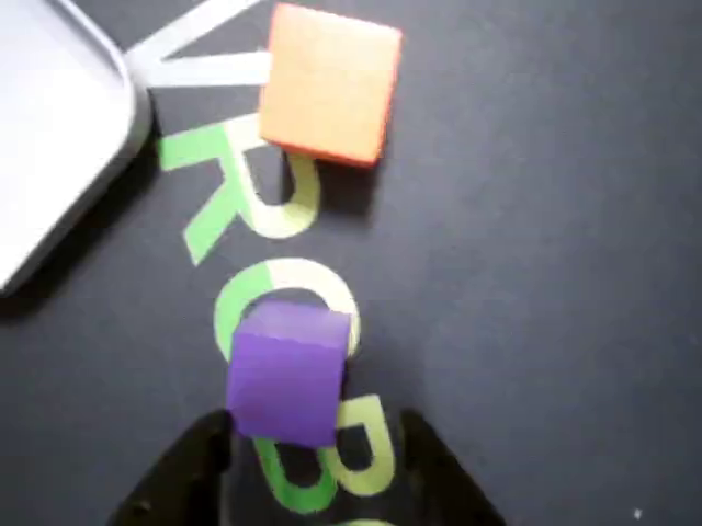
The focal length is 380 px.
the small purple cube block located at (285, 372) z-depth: 8.8 cm
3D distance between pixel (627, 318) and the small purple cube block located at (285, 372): 9.6 cm
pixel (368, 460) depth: 11.8 cm
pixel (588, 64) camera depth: 9.4 cm
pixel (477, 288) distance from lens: 10.7 cm
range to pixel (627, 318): 10.8 cm
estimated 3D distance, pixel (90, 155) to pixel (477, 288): 11.4 cm
